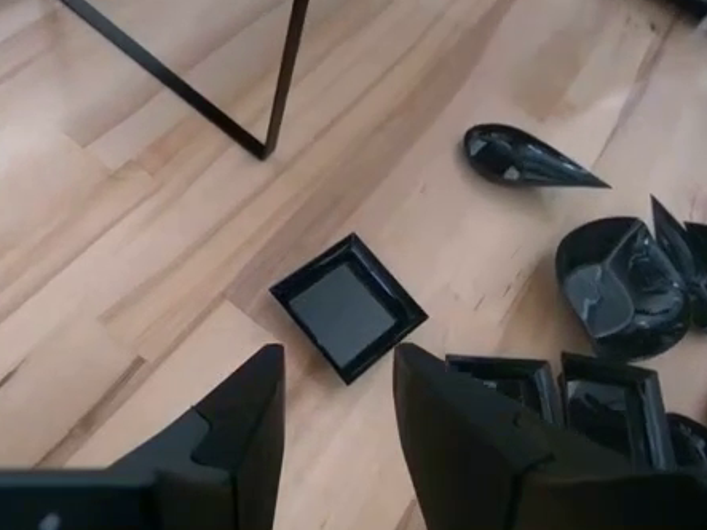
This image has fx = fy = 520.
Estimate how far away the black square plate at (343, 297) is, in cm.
27.3
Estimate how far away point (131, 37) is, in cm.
33.5
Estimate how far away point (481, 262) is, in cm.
31.8
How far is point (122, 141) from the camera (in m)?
0.299
